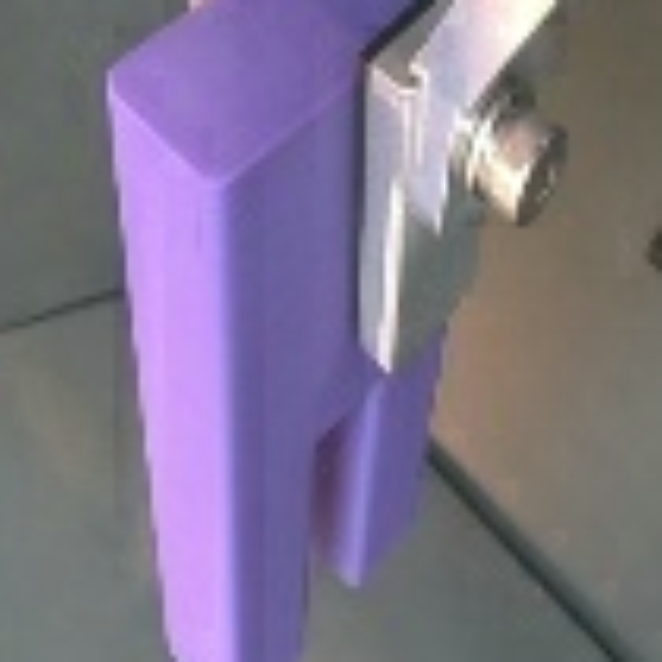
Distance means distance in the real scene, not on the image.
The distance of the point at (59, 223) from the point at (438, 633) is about 23.2 cm.
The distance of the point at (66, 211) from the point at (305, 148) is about 38.5 cm.
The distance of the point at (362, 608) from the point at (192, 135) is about 34.2 cm.
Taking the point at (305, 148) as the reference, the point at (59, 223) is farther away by 36.6 cm.
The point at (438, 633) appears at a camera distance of 42.7 cm.
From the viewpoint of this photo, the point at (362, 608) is 43.2 cm away.
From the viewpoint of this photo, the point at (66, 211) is 47.5 cm away.
